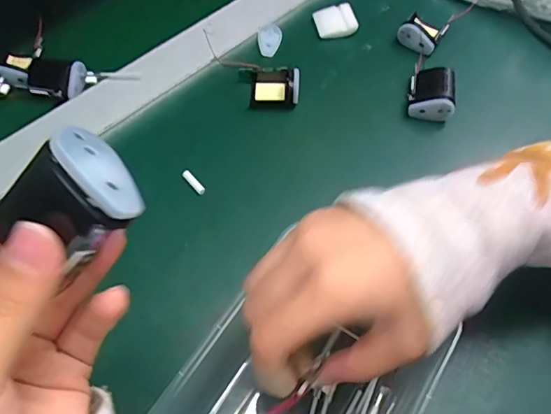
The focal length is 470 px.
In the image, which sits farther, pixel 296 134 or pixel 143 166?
pixel 296 134

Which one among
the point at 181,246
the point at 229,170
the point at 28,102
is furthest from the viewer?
the point at 28,102

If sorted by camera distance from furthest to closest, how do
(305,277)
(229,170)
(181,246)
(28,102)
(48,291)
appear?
(28,102)
(229,170)
(181,246)
(305,277)
(48,291)

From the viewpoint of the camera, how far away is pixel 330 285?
18.8 cm

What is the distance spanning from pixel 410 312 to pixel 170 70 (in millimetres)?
321

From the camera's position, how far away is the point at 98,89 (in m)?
0.40

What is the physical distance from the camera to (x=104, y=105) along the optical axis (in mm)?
399

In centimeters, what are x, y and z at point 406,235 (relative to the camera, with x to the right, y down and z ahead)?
(5.5, 1.2, 19.8)

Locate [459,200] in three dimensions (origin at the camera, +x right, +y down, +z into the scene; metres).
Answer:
(0.082, -0.003, 0.212)

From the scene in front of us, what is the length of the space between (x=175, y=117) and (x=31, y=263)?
0.27m

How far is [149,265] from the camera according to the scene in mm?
327

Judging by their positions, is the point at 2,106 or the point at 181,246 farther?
the point at 2,106

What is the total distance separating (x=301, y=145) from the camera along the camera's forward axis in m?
0.40

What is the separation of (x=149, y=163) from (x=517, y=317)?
0.28 metres

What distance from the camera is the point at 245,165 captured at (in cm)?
38.0

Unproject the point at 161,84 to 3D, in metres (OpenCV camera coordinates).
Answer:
(-0.102, -0.109, 0.421)

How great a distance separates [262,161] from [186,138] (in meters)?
0.06

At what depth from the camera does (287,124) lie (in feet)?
1.31

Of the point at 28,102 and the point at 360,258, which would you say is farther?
the point at 28,102

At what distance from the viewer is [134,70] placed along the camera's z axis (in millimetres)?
416

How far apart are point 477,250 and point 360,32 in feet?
1.02

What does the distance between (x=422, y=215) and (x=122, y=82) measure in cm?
30.7

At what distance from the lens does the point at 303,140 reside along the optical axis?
1.309 feet
